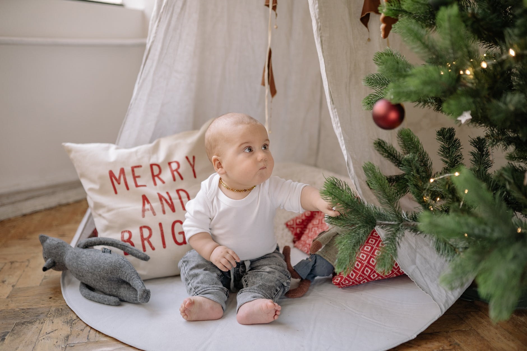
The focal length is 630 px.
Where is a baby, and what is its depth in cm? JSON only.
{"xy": [238, 225], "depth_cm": 170.5}
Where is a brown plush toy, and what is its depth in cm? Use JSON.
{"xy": [313, 261], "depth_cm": 174.4}
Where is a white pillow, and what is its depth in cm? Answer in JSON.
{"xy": [145, 193], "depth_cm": 190.0}
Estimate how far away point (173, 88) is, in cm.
208.0
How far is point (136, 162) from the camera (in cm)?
192.8
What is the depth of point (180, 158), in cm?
195.1
